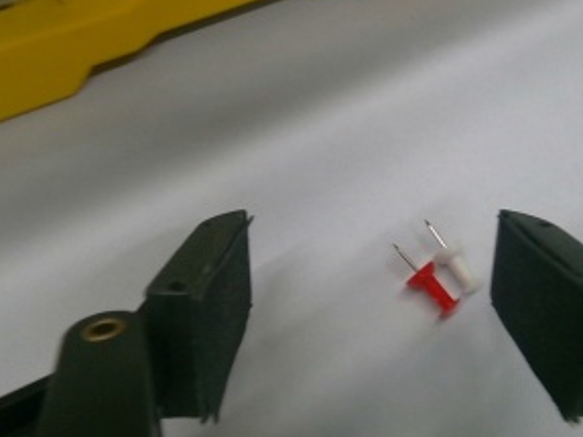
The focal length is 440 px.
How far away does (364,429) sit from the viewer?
0.100 metres

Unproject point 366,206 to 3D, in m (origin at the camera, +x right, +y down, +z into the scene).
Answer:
(0.022, -0.004, 0.130)

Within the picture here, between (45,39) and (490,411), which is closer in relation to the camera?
(490,411)

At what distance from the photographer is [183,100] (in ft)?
0.490

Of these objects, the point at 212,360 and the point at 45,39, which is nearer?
the point at 212,360

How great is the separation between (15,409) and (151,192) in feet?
0.247

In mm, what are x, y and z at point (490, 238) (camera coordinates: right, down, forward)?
(58, 6, 124)

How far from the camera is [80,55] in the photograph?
0.140 m

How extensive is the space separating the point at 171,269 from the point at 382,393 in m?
0.061

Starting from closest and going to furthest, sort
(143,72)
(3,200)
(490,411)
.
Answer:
1. (490,411)
2. (3,200)
3. (143,72)

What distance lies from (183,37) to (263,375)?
4.86 inches

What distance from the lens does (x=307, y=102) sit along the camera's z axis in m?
0.150

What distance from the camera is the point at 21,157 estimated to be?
13.7cm

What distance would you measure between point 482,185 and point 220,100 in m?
0.090

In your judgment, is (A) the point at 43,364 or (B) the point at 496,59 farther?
(B) the point at 496,59

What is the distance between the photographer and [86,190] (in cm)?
13.2

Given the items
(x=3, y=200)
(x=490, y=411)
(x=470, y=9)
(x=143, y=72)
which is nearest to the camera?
(x=490, y=411)

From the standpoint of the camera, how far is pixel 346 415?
0.102 metres

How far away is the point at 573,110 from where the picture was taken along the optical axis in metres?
0.150

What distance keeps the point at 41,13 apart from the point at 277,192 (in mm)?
85

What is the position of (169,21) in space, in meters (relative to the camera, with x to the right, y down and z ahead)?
(-0.040, -0.066, 0.150)

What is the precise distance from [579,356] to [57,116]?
0.501ft

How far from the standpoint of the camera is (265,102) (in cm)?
15.0
